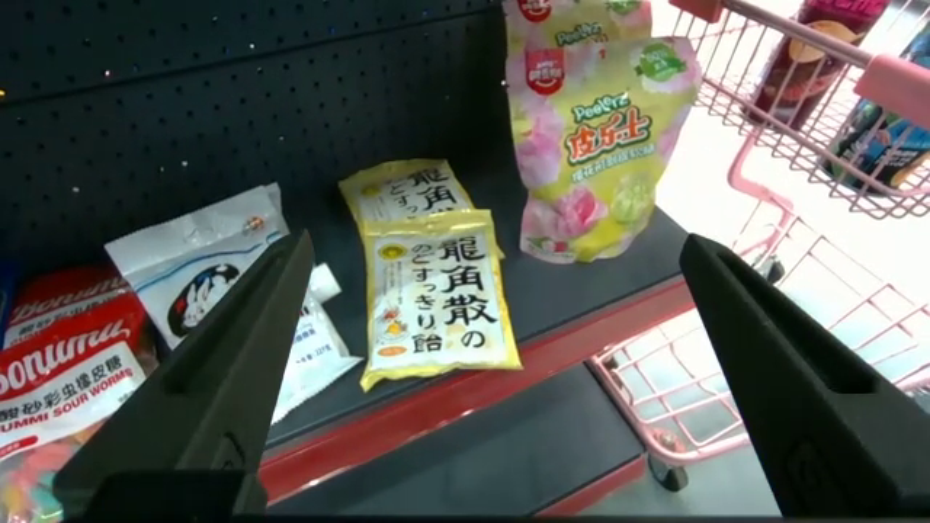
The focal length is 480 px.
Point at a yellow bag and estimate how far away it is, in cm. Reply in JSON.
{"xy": [441, 331], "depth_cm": 40.6}
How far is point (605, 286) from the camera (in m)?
0.475
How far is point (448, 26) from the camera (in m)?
0.508
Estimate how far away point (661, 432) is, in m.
0.777
